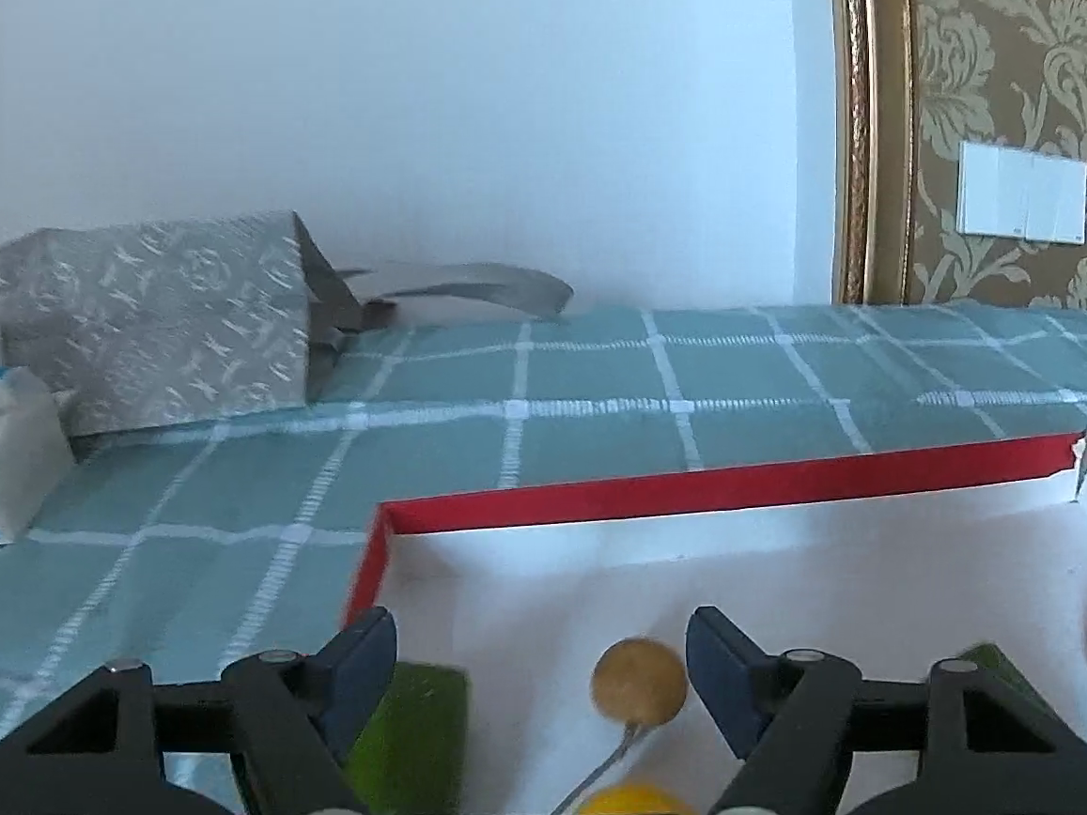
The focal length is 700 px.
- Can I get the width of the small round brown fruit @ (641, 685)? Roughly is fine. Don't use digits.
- twenty-seven millimetres
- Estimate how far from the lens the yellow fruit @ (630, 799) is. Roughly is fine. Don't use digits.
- one hundred forty-two millimetres
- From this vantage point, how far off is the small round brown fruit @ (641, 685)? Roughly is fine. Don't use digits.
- one hundred eighty-seven millimetres
